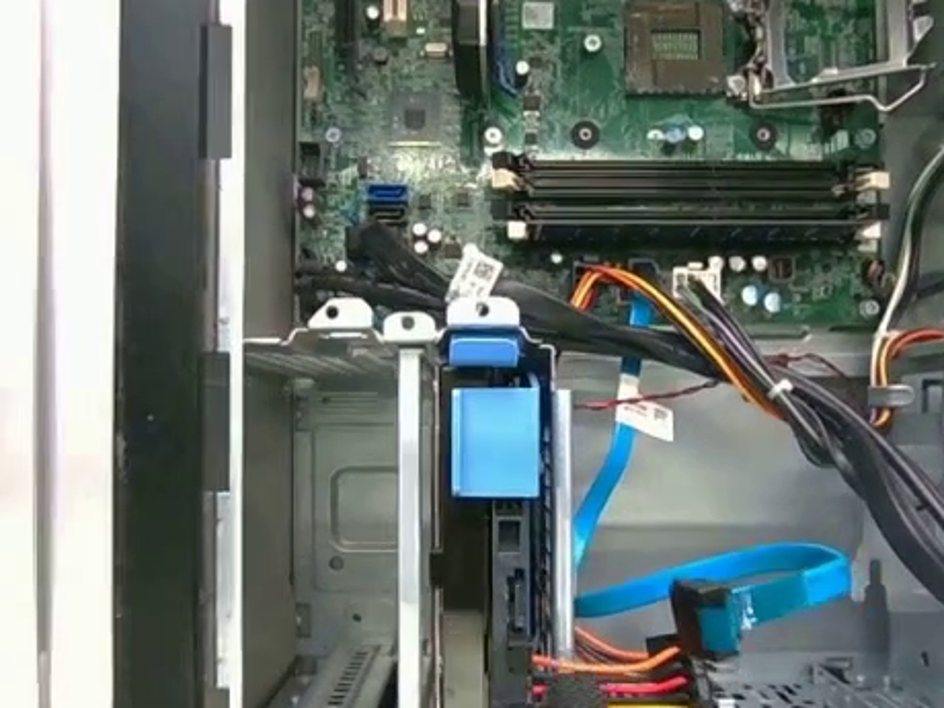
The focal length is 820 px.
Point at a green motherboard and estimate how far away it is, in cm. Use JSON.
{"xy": [618, 44], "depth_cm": 34.1}
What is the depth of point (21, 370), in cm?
35.4
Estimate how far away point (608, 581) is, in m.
0.353
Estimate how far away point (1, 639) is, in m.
0.350
